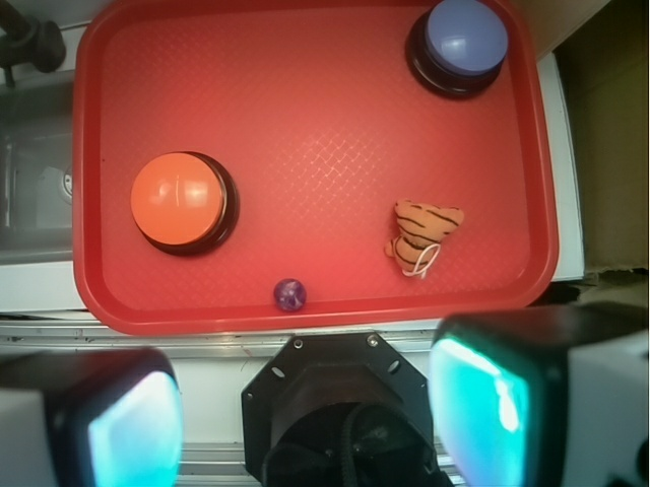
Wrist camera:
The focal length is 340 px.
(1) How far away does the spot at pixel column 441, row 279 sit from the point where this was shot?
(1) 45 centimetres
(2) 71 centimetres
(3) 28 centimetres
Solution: 3
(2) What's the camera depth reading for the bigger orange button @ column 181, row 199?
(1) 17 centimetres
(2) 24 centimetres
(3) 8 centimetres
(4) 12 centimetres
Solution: 2
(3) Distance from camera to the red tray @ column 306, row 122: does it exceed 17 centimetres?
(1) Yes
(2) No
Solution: 1
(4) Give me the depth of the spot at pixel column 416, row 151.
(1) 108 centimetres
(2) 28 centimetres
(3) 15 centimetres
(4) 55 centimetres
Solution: 2
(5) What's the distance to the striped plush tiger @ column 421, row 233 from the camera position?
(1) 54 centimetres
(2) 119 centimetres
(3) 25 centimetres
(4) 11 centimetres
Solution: 3
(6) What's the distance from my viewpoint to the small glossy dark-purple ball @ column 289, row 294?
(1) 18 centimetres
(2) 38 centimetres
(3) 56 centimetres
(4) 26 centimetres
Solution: 4
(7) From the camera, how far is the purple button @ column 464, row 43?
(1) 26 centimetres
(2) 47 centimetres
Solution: 1
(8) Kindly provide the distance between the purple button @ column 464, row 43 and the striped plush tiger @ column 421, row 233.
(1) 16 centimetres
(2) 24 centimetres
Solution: 1
